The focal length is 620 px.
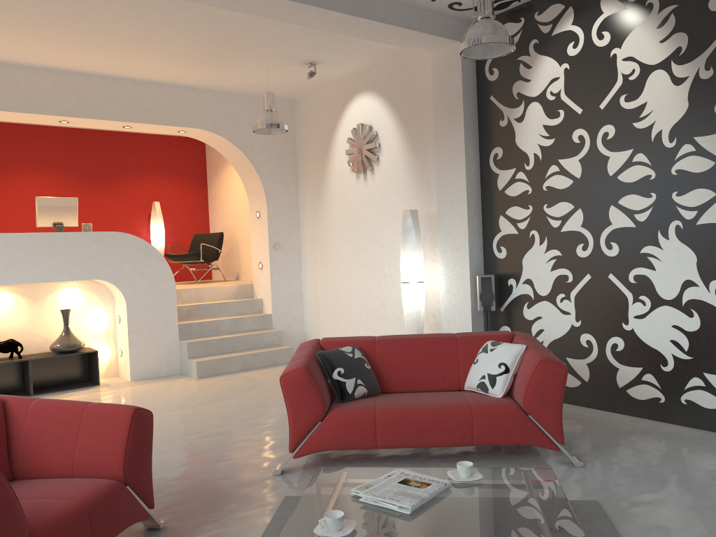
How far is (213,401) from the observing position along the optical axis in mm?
5980

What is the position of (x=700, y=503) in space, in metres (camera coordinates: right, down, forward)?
(1.78, 1.22, 3.21)

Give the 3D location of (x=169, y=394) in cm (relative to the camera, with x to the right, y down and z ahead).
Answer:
(-195, 130, 641)

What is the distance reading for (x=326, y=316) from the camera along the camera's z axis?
8176 mm

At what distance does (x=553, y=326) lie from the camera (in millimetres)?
5385

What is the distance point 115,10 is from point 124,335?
12.1 feet

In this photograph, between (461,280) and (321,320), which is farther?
(321,320)

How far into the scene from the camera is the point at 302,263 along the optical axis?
8.59 meters

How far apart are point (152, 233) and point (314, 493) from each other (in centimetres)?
813

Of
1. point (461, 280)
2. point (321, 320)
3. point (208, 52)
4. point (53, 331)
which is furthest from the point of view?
point (321, 320)

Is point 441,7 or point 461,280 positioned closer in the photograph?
point 441,7

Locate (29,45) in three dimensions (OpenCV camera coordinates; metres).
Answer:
(-3.15, -2.14, 5.94)

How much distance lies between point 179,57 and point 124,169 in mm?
4116

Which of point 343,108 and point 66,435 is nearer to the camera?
point 66,435

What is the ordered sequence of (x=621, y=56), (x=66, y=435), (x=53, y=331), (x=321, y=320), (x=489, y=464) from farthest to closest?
(x=321, y=320)
(x=53, y=331)
(x=621, y=56)
(x=489, y=464)
(x=66, y=435)

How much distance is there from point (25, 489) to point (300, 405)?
156 cm

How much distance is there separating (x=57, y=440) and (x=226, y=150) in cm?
581

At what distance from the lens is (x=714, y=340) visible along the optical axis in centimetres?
434

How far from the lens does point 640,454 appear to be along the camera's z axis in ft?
13.1

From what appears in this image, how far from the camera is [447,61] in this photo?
19.5 ft

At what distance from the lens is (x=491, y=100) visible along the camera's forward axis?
5.79m

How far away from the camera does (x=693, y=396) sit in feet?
14.7

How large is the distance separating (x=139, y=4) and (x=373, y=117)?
9.51ft
